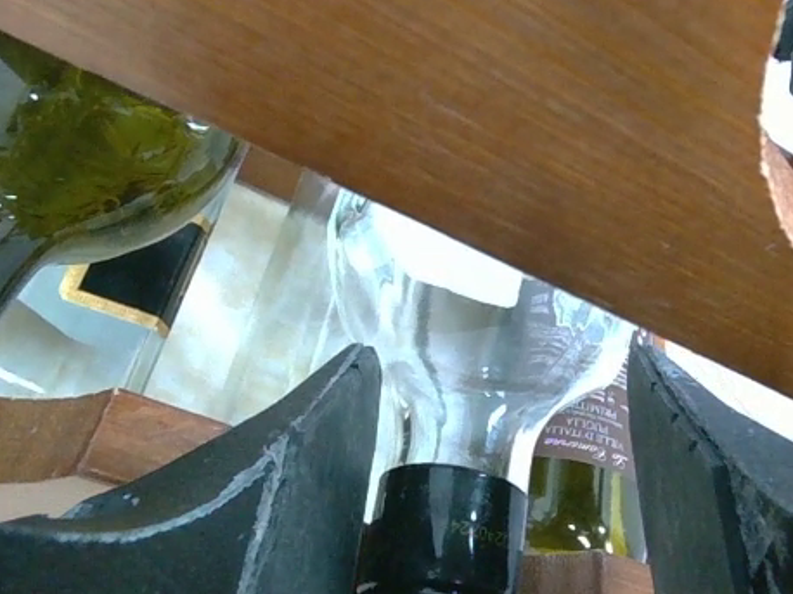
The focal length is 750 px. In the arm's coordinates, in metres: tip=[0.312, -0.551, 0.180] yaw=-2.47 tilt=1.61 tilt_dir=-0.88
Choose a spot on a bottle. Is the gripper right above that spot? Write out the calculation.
Bottle: pixel (21, 168)
Where the gripper would land: (500, 365)
Offset right in the image ≈ -0.089 m
Offset up in the image ≈ 0.004 m
Image right, in the arm's axes = (cos(yaw), sin(yaw)) = (cos(-2.47), sin(-2.47)) = (-0.783, -0.622)
Image up, in the arm's axes = (-sin(yaw), cos(yaw)) = (0.622, -0.783)
Move = offset right × image right + offset up × image up = -0.089 × (-0.783, -0.622) + 0.004 × (0.622, -0.783) = (0.072, 0.052) m
New position = tip + move = (0.312, -0.551) + (0.072, 0.052) = (0.384, -0.499) m
Distance to move = √(0.072² + 0.052²) = 0.089 m
Lined up (within 0.02 m)? 0.089 ≥ 0.02, so no
